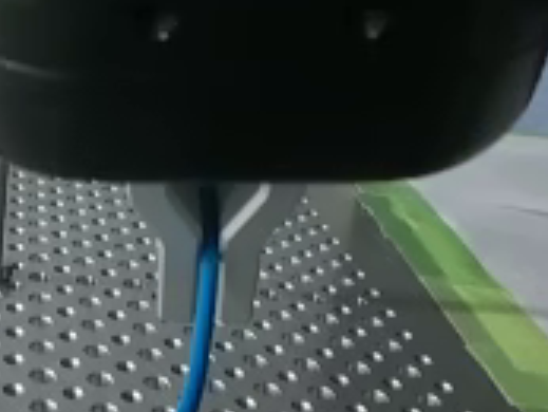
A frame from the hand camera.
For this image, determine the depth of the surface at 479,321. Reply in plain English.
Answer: The depth of the surface at 479,321 is 43.6 cm.
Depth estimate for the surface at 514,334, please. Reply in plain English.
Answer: Relative to the camera, the surface at 514,334 sits at a depth of 43.0 cm.
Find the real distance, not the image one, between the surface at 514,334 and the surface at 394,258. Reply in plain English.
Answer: The 3D distance between the surface at 514,334 and the surface at 394,258 comes to 7.9 cm.
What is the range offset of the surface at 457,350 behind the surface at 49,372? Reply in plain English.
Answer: The camera's distance to the surface at 457,350 is greater than its distance to the surface at 49,372 by 8.2 cm.
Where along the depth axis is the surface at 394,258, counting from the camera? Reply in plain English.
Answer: The distance between the lens and the surface at 394,258 is 49.0 cm.
